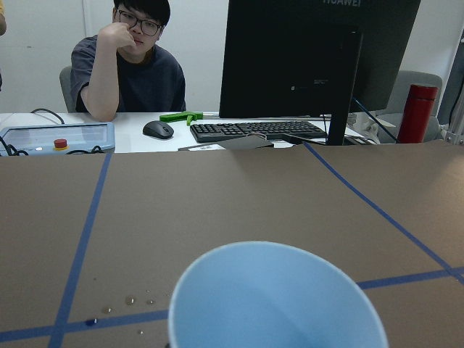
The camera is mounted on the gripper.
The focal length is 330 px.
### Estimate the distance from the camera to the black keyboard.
108.4 centimeters.

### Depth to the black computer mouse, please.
103.1 centimeters.

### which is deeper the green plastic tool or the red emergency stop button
The green plastic tool.

